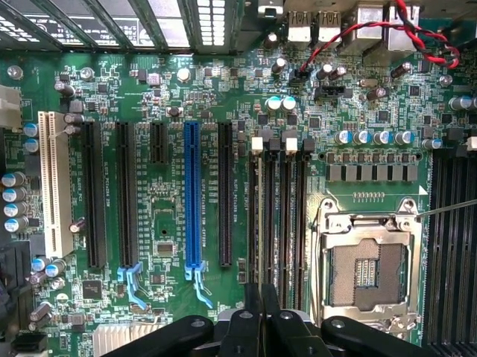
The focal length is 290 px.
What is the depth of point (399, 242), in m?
0.199
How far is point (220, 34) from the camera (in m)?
0.155
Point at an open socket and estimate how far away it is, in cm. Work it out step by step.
Position in the image: (369, 271)
Edges: (312, 265), (419, 266)
Size in the image = sqrt((419 - 312)^2 + (266 - 265)^2) = 107 px
Real size ≈ 7.7 cm
Distance from the camera = focal length * real size / size in the image = 290 * 7.7 / 107 = 20.9 cm
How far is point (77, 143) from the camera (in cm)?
18.2
